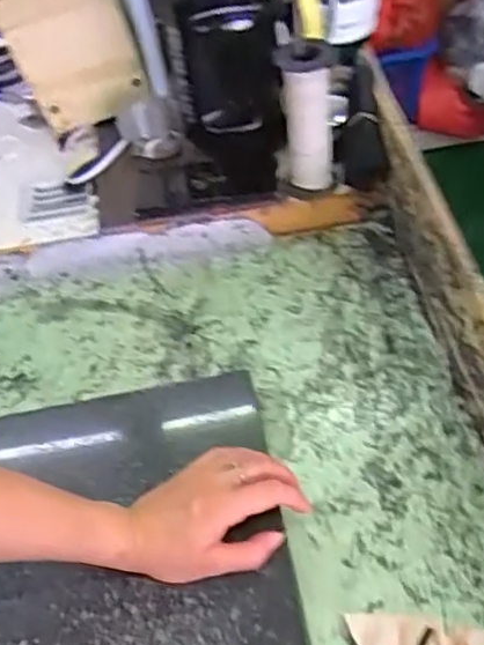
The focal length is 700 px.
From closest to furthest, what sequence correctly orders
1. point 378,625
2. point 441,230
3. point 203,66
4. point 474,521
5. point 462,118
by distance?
point 378,625
point 474,521
point 441,230
point 203,66
point 462,118

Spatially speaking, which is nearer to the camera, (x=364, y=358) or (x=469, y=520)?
(x=469, y=520)

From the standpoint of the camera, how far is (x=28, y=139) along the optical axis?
3.137ft

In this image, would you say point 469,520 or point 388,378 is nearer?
point 469,520

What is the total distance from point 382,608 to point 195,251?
1.472 feet

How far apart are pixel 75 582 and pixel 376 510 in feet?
0.786

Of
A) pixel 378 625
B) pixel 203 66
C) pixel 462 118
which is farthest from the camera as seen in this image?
pixel 462 118

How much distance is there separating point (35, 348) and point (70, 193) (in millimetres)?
225

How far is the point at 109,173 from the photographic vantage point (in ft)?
2.802

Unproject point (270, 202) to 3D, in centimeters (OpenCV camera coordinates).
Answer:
(3.2, -12.3, 78.2)

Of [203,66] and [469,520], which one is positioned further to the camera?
[203,66]

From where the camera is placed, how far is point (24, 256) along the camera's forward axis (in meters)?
0.798

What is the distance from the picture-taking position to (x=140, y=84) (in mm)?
894

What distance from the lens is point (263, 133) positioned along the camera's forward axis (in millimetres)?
829

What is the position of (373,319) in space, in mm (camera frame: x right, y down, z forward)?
(130, 0, 694)

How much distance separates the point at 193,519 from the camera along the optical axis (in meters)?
0.462

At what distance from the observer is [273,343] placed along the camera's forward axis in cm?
68.7

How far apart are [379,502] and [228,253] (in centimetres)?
34.6

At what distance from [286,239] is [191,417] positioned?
27.8cm

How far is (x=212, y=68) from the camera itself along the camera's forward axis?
81.2cm

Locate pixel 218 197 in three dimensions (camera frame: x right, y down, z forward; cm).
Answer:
(-2.4, -12.8, 77.9)

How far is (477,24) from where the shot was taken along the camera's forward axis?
2.155 meters

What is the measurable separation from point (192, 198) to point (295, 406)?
275 millimetres
